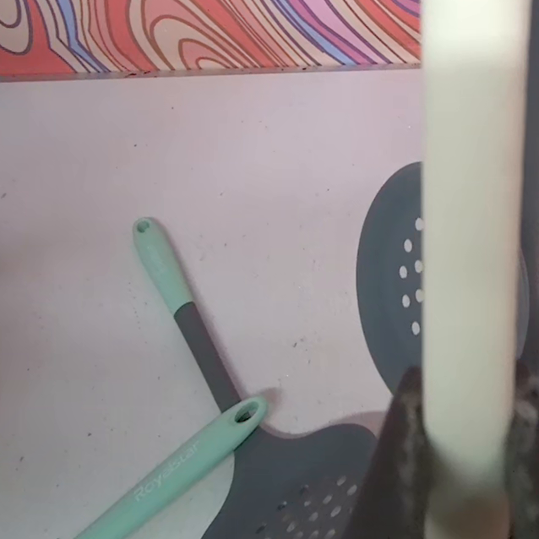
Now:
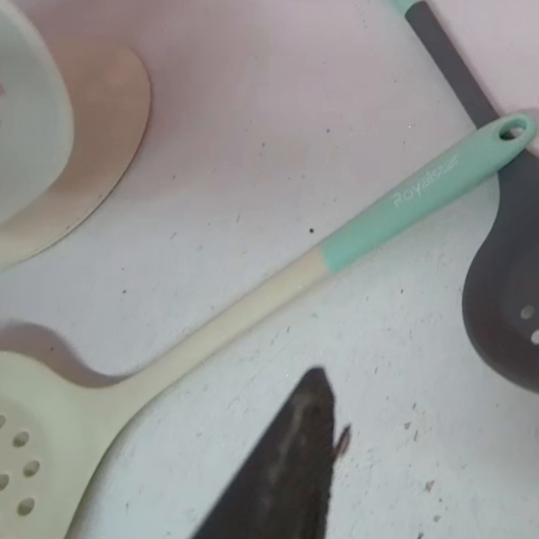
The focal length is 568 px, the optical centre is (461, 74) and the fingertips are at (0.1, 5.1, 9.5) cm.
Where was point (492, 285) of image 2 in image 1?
out of view
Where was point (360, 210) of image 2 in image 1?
[103, 511]
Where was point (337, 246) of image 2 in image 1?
out of view
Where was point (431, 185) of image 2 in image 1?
[171, 475]
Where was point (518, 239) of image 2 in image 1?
[242, 512]
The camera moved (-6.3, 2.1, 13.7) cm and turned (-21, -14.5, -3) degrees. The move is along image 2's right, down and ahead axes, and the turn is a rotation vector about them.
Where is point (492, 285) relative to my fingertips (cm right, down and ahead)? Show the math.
Same point in image 1: out of view, so can't triangulate
Depth by eye ≈ 23.0 cm
Right of the camera ≈ 1.2 cm
Down from the camera ≈ 8.0 cm
From the fingertips = (right, down, depth) - fingertips = (1.2, 8.0, 23.0) - (0.1, 5.1, 9.5) = (1.1, 2.9, 13.5) cm
Would closing now pinch that exact spot? no
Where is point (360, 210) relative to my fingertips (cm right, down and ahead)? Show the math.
Same point in image 1: (103, 511)
Lens distortion: small
Corrected for the turn = (103, 511) rotated by (21, 14.5, 3) degrees = (307, 206)
Shift in x = 307 - 360 = -53 px
Pixels from centre = 307 - 461 = -154 px
Depth = (focal length · move right - pixels from centre · move ahead) / shift = (568 · (-6.3) - (-154) · 13.7) / (-53) = (-3578.4 - (-2109.8)) / (-53) = -1468.6 / (-53) = 27.7 cm
Right of the camera ≈ -4.9 cm
Down from the camera ≈ 6.2 cm
From the fingertips = (right, down, depth) - fingertips = (-4.9, 6.2, 27.7) - (0.1, 5.1, 9.5) = (-5.0, 1.1, 18.2) cm
Would closing now pinch that exact spot? no
